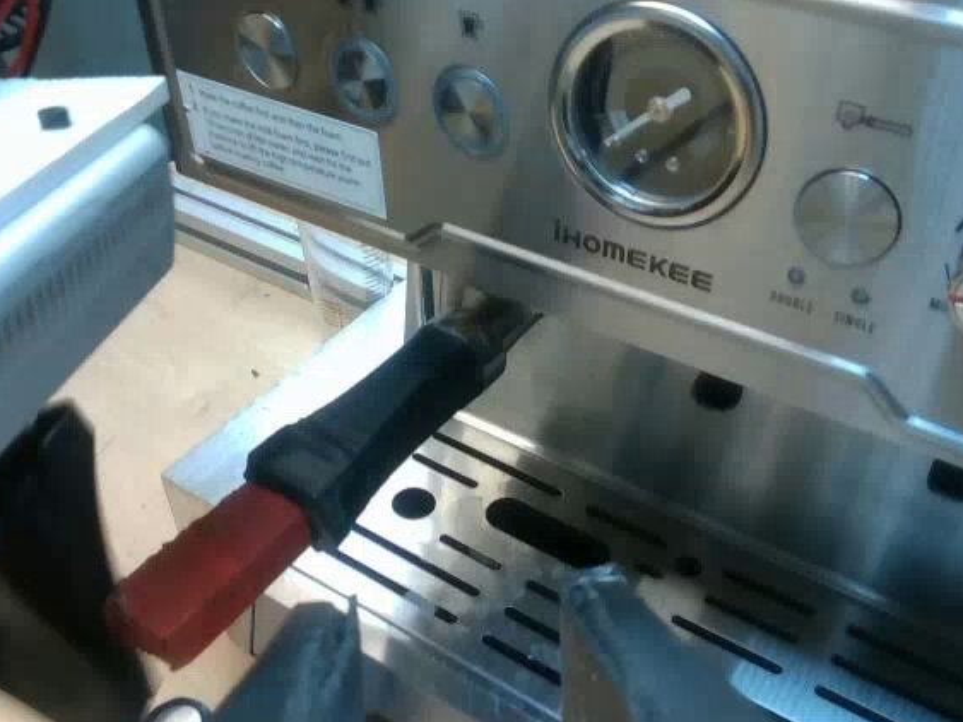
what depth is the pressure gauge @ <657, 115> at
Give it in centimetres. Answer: approx. 21.1 centimetres
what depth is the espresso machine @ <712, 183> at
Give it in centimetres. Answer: approx. 21.2 centimetres
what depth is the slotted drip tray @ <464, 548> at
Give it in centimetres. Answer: approx. 42.4 centimetres
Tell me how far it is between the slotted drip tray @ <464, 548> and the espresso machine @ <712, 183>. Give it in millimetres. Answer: approx. 238 millimetres
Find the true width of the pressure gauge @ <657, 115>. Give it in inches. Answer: approx. 1.8 inches
